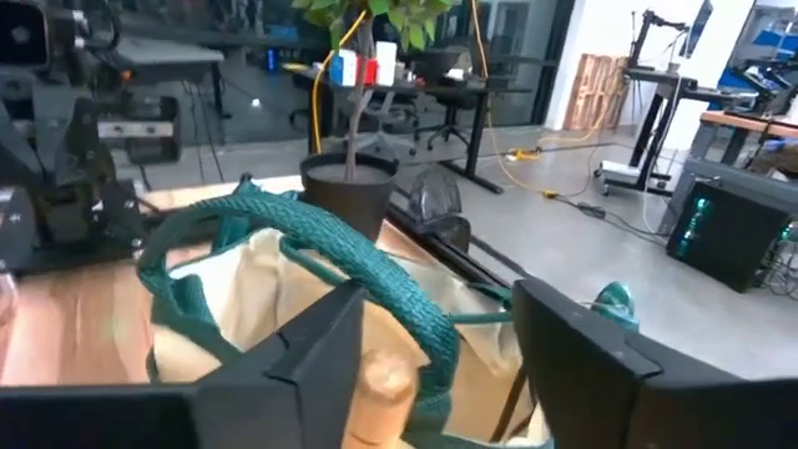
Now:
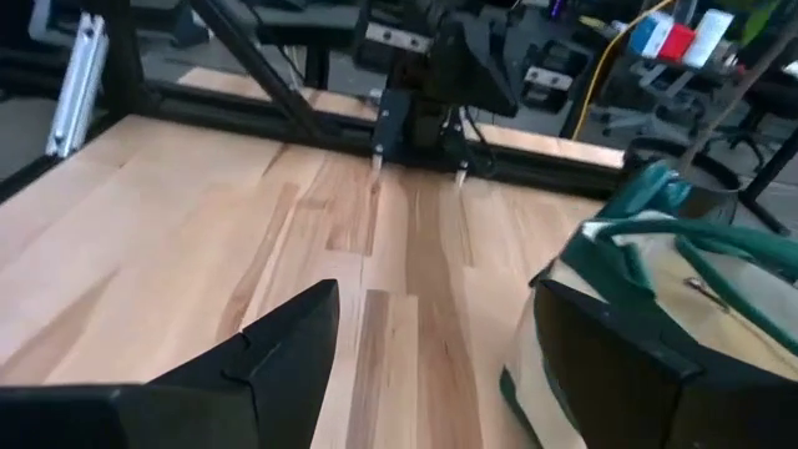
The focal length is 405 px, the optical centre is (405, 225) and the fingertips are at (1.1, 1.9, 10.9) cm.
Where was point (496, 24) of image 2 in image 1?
[22, 85]
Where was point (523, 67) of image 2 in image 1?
[73, 126]
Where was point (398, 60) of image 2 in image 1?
out of view
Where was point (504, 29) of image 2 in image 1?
[31, 89]
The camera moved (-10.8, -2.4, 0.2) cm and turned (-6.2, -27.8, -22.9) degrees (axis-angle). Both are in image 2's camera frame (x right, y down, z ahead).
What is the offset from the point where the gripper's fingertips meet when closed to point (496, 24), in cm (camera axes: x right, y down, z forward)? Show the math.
Match in image 1: (22, 85)
Lens distortion: small
Corrected for the turn = (22, 85) rotated by (6.2, 27.8, 22.9) degrees = (348, -7)
Shift in x = 348 - 496 = -148 px
Pixels from centre = 348 - 405 = -57 px
Depth = (focal length · move right - pixels from centre · move ahead) / shift = (405 · (-10.8) - (-57) · 0.2) / (-148) = (-4374 - (-11.4)) / (-148) = -4362.6 / (-148) = 29.5 cm
Right of the camera ≈ 6.7 cm
Down from the camera ≈ -14.8 cm
From the fingertips = (right, down, depth) - fingertips = (6.7, -14.8, 29.5) - (1.1, 1.9, 10.9) = (5.6, -16.7, 18.6) cm
Between the fingers? no
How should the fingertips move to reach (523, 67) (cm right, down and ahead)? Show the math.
Match in image 1: (73, 126)
Lens distortion: small
Corrected for the turn = (73, 126) rotated by (6.2, 27.8, 22.9) degrees = (369, 35)
Shift in x = 369 - 523 = -154 px
Pixels from centre = 369 - 405 = -36 px
Depth = (focal length · move right - pixels from centre · move ahead) / shift = (405 · (-10.8) - (-36) · 0.2) / (-154) = (-4374 - (-7.2)) / (-154) = -4366.8 / (-154) = 28.4 cm
Right of the camera = (x - centre x) · depth / focal length = (523 - 405) · 28.4 / 405 = 8.3 cm
Down from the camera = (y - centre y) · depth / focal length = (67 - 225) · 28.4 / 405 = -11.1 cm
From the fingertips = (right, down, depth) - fingertips = (8.3, -11.1, 28.4) - (1.1, 1.9, 10.9) = (7.2, -13.0, 17.5) cm
Between the fingers? no
